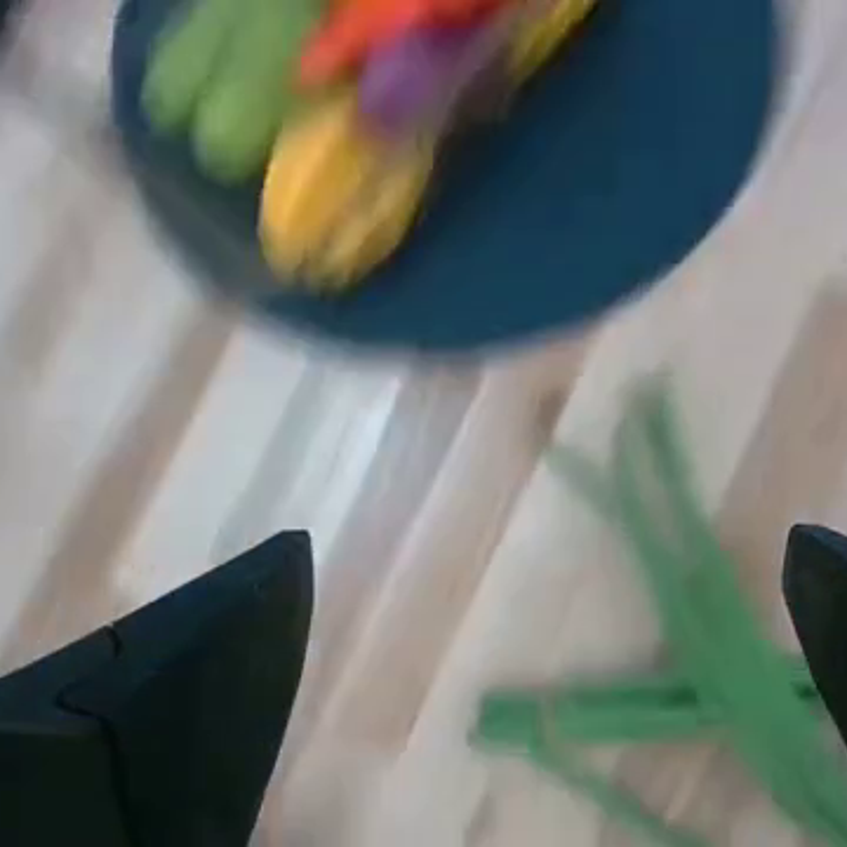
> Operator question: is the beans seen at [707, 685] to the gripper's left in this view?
No
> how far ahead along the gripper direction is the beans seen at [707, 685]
~18.6 cm
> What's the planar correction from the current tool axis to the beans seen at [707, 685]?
9.2 cm to the right and 16.9 cm down
